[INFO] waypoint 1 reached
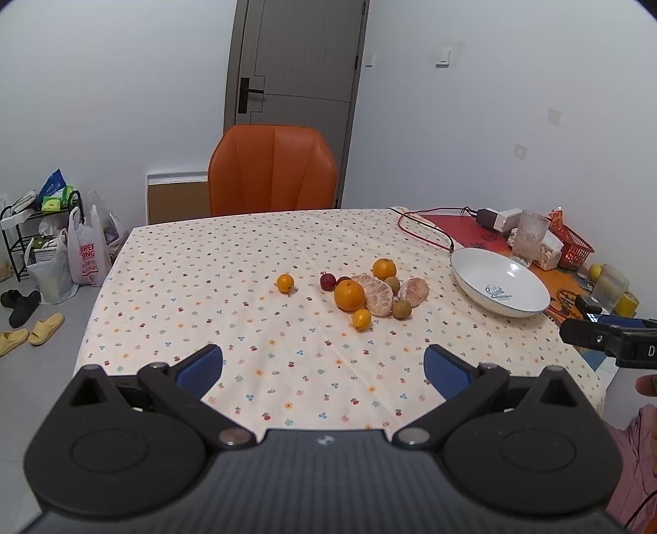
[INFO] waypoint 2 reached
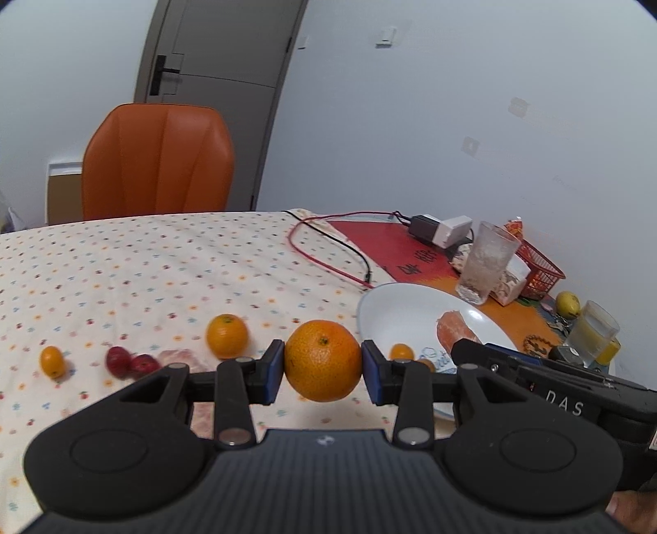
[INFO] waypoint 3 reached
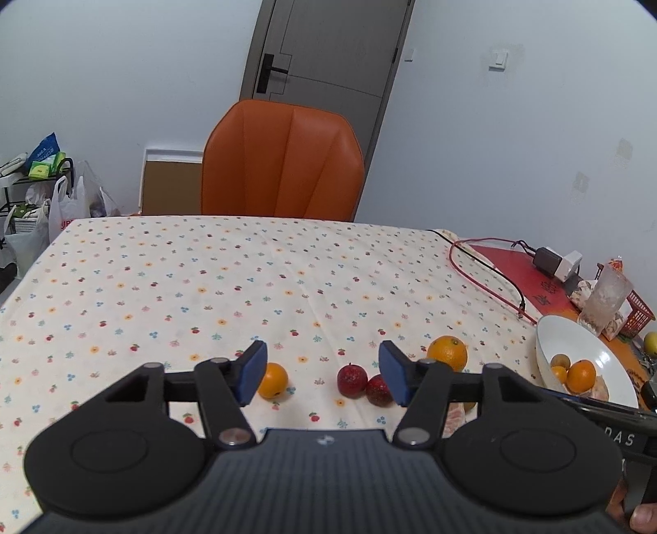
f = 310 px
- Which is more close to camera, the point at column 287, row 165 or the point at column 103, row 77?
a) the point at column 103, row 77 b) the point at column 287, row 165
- b
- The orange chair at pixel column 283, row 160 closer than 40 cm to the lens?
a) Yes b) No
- b
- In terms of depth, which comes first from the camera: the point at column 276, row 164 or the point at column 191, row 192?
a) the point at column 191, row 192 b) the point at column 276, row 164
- b
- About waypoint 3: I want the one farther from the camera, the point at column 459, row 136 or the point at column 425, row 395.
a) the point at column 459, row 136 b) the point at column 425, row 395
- a
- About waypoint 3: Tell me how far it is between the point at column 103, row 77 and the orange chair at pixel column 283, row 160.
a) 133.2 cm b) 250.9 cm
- a
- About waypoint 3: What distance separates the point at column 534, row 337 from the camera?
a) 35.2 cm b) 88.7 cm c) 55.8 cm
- a
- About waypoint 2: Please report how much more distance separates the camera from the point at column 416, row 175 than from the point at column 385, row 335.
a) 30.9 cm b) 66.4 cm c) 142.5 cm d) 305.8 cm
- b
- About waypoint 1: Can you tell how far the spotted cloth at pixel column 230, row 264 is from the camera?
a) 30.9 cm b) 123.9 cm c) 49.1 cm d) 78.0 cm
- c
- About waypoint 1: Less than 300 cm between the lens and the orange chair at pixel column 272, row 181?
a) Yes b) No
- a
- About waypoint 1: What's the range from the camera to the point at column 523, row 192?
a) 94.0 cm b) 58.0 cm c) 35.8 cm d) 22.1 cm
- a
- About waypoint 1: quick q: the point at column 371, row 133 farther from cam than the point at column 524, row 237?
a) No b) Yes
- b
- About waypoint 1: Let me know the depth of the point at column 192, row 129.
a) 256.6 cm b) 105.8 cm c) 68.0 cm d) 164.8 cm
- d
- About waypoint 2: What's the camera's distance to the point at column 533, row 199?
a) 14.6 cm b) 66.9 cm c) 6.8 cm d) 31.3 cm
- b
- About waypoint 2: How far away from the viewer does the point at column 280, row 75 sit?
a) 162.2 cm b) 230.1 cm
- a
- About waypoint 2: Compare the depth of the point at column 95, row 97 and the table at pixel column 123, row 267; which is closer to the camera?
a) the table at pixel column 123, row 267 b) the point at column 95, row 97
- a
